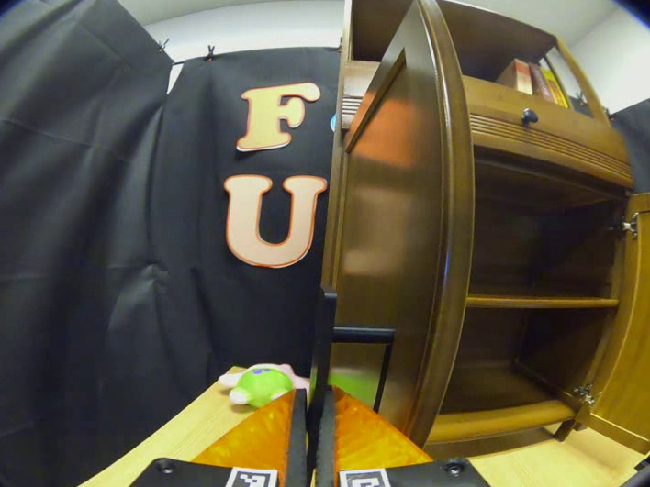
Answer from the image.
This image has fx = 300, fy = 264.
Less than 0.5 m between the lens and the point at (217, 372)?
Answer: No.
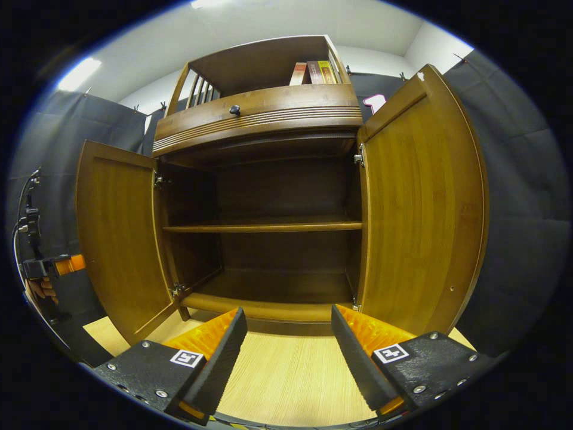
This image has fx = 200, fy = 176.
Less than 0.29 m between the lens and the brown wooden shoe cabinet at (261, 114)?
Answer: No.
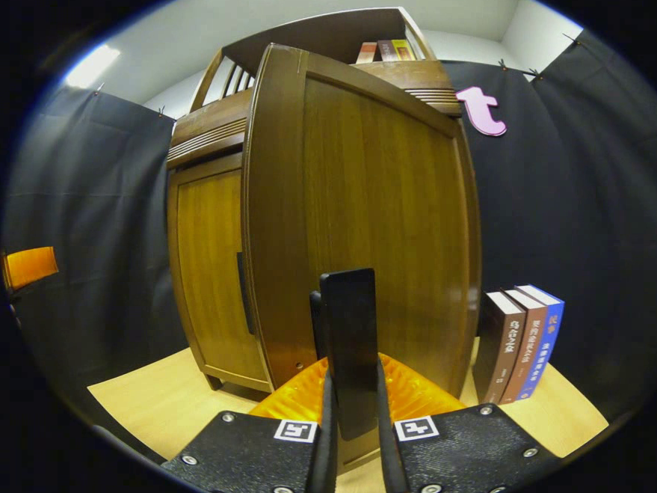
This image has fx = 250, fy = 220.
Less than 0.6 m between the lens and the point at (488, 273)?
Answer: No.
